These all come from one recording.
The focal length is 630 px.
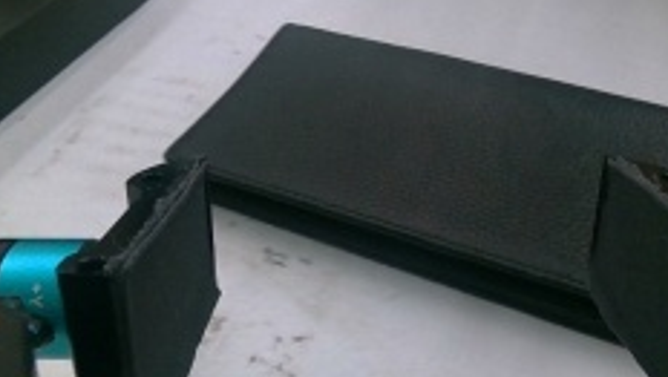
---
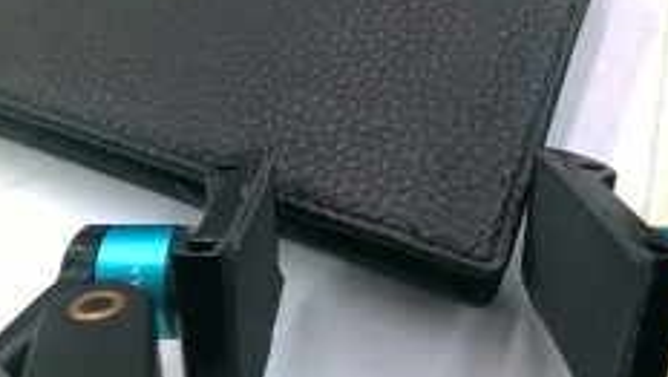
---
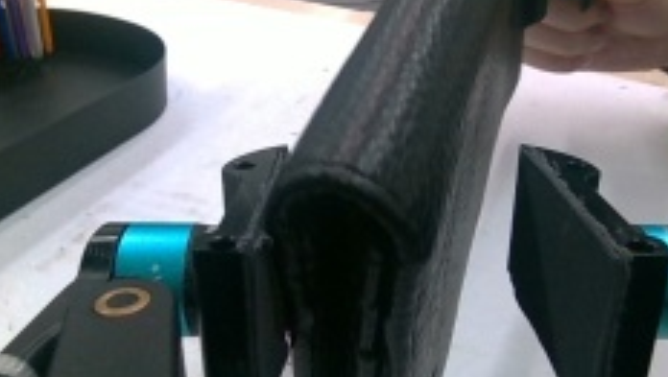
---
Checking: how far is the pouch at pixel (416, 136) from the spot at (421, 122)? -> 0.003 m
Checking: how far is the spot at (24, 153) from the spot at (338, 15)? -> 0.358 m
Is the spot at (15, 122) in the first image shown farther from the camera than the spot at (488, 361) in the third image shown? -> yep
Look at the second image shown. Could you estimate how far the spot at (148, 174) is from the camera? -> 0.120 m
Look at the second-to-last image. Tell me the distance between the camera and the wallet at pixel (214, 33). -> 0.126 m
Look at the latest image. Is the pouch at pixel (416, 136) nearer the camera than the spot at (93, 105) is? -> yep
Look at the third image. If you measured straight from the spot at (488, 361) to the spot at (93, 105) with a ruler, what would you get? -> 0.204 m
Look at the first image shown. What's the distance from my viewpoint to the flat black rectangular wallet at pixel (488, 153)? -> 0.200 m
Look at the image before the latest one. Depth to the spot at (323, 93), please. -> 0.118 m
